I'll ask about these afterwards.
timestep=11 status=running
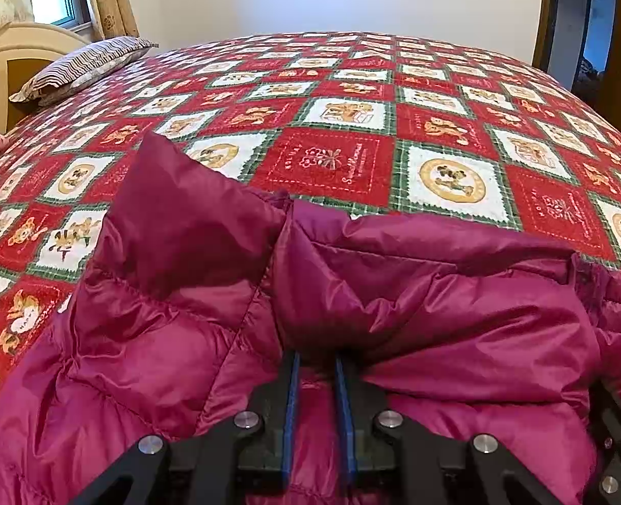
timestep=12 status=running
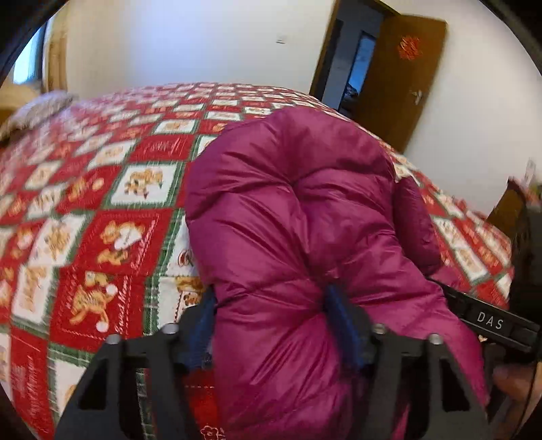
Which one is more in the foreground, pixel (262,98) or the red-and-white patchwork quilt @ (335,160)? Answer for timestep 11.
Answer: red-and-white patchwork quilt @ (335,160)
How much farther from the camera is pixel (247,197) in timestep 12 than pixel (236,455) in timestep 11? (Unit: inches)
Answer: 2.4
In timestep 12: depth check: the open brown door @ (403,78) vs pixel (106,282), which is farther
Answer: open brown door @ (403,78)
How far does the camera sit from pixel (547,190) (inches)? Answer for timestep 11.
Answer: 8.1
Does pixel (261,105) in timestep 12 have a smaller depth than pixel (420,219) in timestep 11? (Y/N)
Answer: N
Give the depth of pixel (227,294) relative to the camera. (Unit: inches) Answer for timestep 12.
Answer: 3.8
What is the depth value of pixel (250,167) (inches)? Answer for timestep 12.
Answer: 5.0
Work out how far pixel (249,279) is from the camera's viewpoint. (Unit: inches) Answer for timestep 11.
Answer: 4.6
